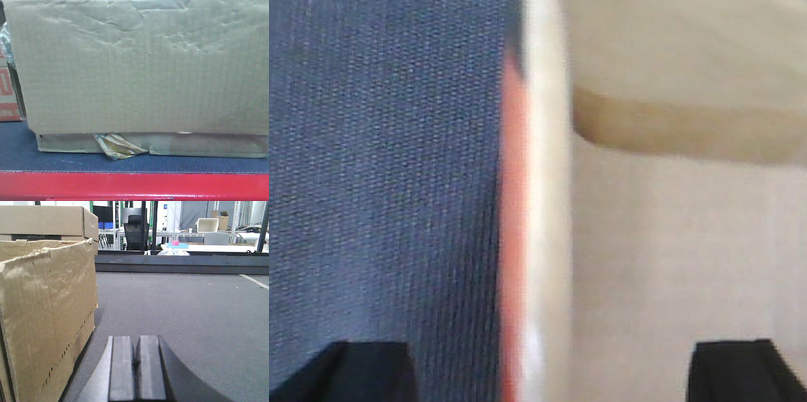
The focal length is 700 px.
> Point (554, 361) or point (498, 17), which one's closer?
point (554, 361)
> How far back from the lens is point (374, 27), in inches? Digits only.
10
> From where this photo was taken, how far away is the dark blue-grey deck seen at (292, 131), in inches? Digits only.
9
